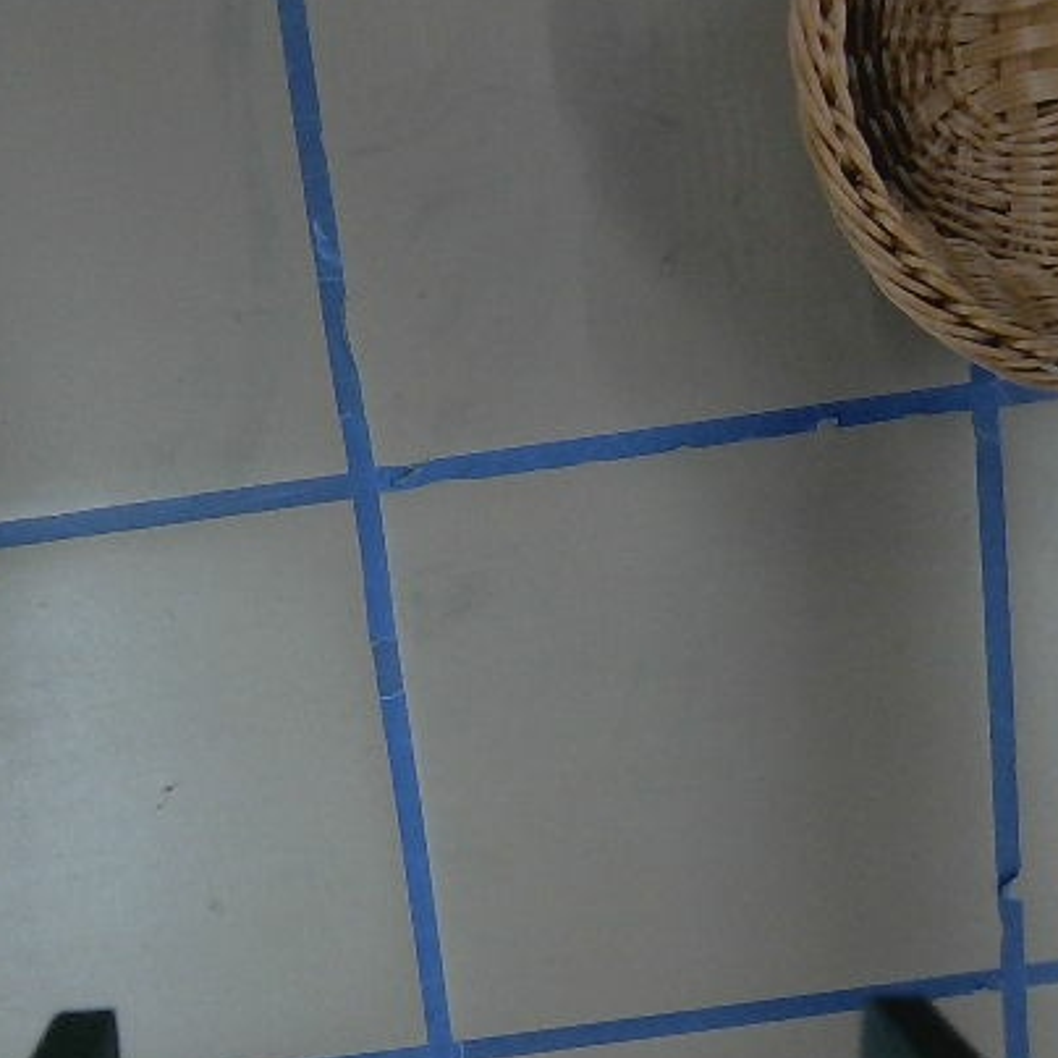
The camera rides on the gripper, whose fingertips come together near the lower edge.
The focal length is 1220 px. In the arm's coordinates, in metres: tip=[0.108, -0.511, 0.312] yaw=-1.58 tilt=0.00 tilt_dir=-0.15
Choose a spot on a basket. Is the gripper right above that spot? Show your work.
Basket: at (1012, 121)
Going straight down, the gripper lands at: (426, 654)
Gap right in the picture ≈ 0.209 m
Gap up in the picture ≈ 0.188 m
Picture right, in the arm's axes = (cos(yaw), sin(yaw)) = (cos(-1.58), sin(-1.58)) = (-0.009, -1.000)
Picture up, in the arm's axes = (-sin(yaw), cos(yaw)) = (1.000, -0.009)
Move = gap right × picture right + gap up × picture up = 0.209 × (-0.009, -1.000) + 0.188 × (1.000, -0.009) = (0.186, -0.211) m
Target = tip + move = (0.108, -0.511) + (0.186, -0.211) = (0.294, -0.722) m
Length of the move = √(0.186² + (-0.211)²) = 0.281 m
Lined up (within 0.02 m)? 0.281 ≥ 0.02, so no
